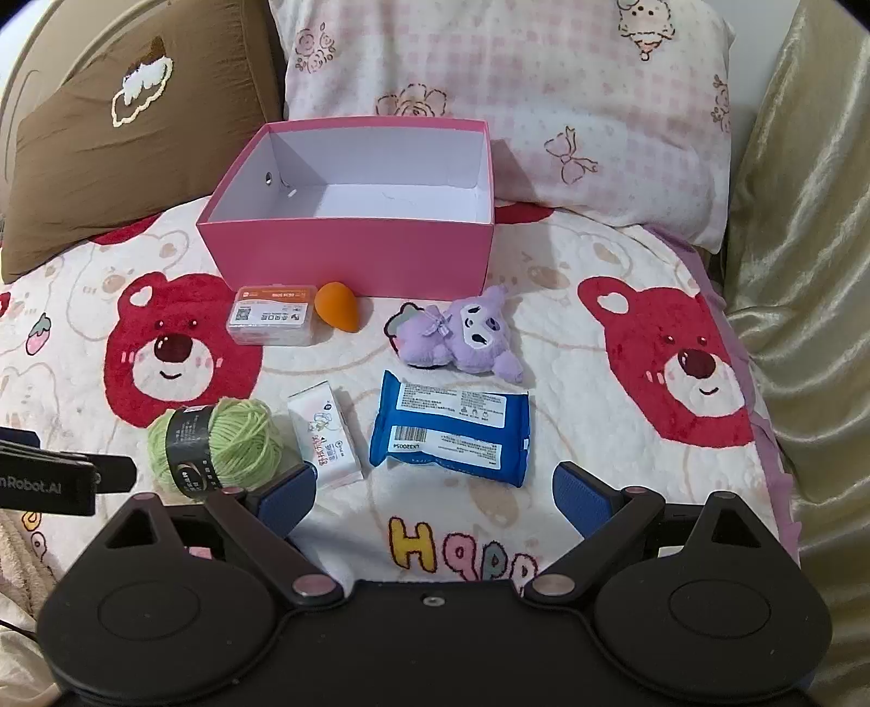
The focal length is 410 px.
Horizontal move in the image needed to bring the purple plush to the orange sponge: left.
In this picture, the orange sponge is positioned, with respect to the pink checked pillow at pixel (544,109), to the left.
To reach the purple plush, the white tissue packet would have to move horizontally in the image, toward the right.
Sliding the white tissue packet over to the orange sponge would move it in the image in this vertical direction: up.
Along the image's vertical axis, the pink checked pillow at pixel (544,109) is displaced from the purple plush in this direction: up.
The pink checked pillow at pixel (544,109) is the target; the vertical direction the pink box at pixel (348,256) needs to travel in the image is up.
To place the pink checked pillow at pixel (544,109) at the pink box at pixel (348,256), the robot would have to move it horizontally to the left in the image.
